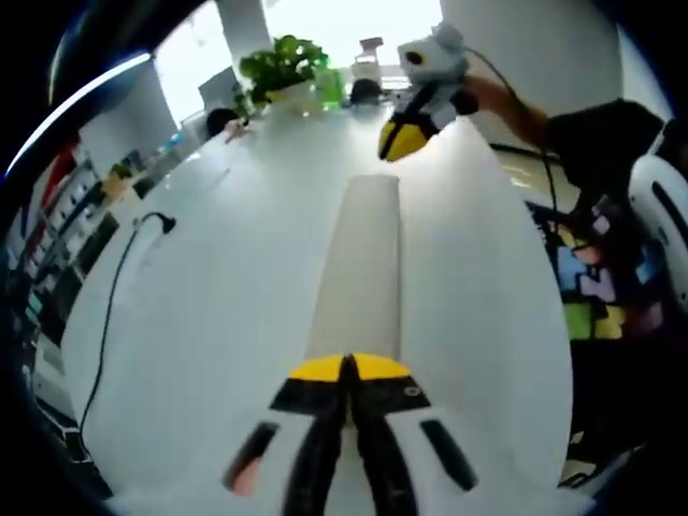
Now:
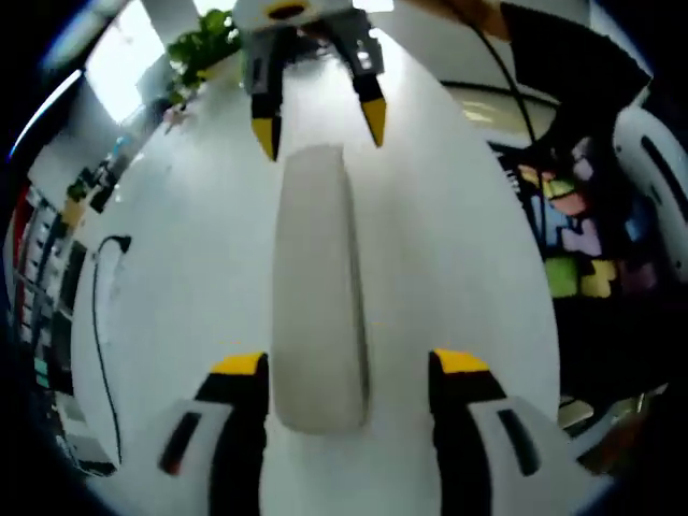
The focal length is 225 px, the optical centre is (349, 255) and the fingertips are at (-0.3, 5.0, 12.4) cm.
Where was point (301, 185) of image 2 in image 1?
[360, 205]
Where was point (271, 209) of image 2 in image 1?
[324, 225]
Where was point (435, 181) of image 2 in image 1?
[476, 224]
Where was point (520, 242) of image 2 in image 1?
[544, 293]
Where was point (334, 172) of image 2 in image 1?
[392, 198]
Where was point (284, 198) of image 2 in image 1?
[343, 213]
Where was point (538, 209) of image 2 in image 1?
[561, 257]
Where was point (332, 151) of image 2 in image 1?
[390, 180]
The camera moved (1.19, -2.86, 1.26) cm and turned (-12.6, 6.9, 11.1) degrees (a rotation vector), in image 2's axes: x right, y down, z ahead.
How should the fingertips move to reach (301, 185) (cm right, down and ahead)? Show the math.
Match in image 1: (360, 205)
Lens distortion: too large to triangulate
Estimated depth: about 18.1 cm
Right of the camera: about -4.1 cm
Down from the camera: about -6.0 cm
Offset = (right, down, depth) - fingertips = (-4.1, -6.0, 18.1) - (-0.3, 5.0, 12.4) = (-3.8, -11.0, 5.7) cm
Would the fingertips close on that exact spot? no
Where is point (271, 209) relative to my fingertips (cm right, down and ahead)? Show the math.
Match in image 1: (324, 225)
Lens distortion: too large to triangulate
Estimated depth: about 21.2 cm
Right of the camera: about -7.8 cm
Down from the camera: about -4.7 cm
Offset = (right, down, depth) - fingertips = (-7.8, -4.7, 21.2) - (-0.3, 5.0, 12.4) = (-7.5, -9.7, 8.8) cm
Would the fingertips close on that exact spot? no
